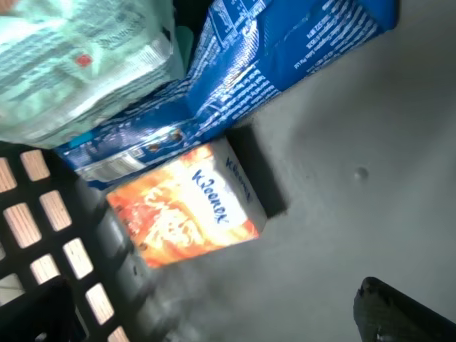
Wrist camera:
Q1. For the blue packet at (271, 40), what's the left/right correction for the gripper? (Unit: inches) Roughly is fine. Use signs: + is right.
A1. 1

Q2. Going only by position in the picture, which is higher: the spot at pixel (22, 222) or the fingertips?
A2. the spot at pixel (22, 222)

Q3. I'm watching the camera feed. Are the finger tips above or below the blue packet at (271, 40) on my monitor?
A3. below

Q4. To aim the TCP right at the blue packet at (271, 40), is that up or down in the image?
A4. up

